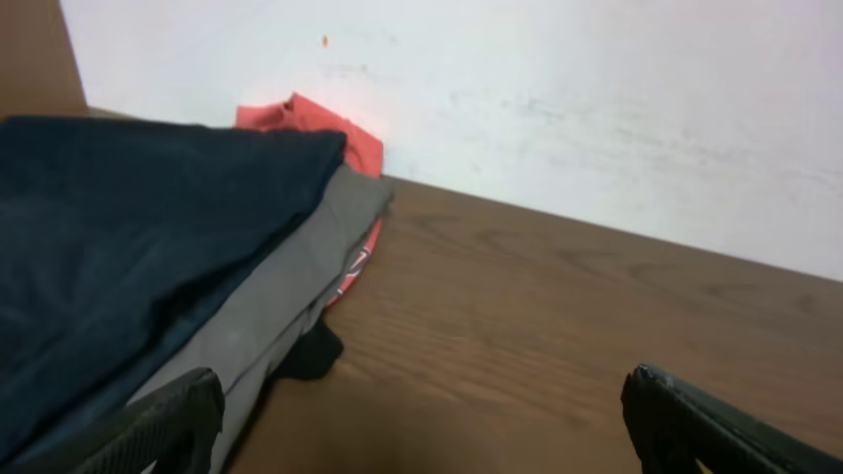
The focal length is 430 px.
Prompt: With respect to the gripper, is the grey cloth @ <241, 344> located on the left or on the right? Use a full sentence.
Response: To bring the tool in line with the grey cloth @ <241, 344>, nudge it left.

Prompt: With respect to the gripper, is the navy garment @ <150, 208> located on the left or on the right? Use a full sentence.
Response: To bring the tool in line with the navy garment, nudge it left.

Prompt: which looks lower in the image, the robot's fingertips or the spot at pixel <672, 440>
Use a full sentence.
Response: The spot at pixel <672, 440> is lower in the image.

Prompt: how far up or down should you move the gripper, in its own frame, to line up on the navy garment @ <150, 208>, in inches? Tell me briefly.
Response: Go 3.1 inches down.

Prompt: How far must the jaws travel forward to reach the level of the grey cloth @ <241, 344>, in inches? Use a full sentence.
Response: The grey cloth @ <241, 344> lies ahead of the gripper tips, along the gripper axis, by 6.6 inches.

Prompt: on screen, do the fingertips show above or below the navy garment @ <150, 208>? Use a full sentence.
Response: In the photo, the fingertips are below the navy garment @ <150, 208>.

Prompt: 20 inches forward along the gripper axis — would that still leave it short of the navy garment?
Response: no

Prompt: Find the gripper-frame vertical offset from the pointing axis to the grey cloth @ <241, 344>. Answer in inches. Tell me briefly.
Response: Move the gripper 5.1 inches down.

